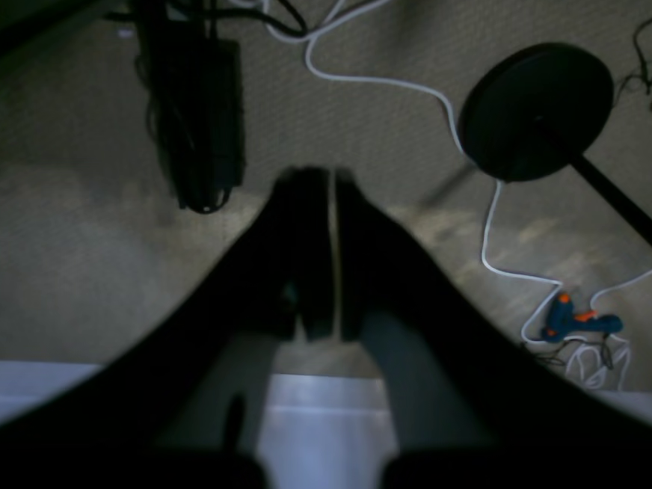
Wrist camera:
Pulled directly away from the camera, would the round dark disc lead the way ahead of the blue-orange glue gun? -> no
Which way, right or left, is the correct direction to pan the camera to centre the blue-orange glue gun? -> right
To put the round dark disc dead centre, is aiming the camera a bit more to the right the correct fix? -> yes
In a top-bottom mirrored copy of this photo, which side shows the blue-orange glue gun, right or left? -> right
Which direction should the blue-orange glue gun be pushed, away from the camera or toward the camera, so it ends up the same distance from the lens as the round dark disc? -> toward the camera
